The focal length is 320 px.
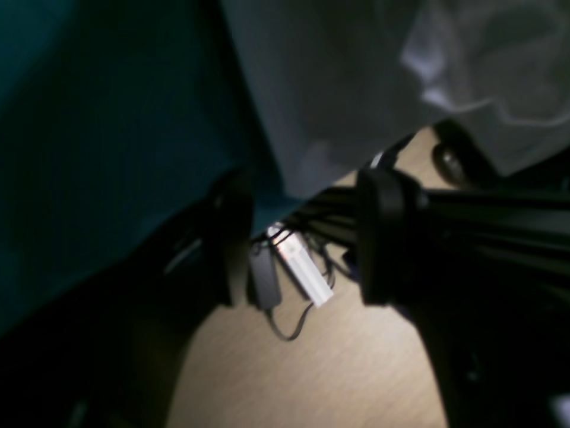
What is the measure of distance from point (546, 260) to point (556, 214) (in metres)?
0.034

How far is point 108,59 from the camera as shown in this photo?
138 millimetres

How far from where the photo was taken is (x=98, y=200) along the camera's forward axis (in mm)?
143

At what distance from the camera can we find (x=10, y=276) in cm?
13.8

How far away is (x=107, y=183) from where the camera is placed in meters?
0.144

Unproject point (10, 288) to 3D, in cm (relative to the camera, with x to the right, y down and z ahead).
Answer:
(-11.0, 3.0, 13.8)

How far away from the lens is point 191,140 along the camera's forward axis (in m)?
0.152

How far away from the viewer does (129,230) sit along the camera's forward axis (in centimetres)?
14.9

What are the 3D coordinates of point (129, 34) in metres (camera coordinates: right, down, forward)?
(-0.063, -0.074, 0.139)

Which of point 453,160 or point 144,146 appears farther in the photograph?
point 453,160

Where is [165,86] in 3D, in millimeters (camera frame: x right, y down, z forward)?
(-51, -55, 145)

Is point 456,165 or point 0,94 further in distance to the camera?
point 456,165

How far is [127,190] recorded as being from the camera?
0.481 ft

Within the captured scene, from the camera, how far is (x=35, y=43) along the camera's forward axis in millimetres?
131

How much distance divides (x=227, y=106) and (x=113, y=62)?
47 mm

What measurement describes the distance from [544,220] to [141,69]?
0.720 feet

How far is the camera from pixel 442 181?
1177 millimetres

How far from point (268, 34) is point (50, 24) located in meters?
0.083

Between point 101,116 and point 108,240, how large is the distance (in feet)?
0.170

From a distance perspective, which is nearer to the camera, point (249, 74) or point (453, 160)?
point (249, 74)
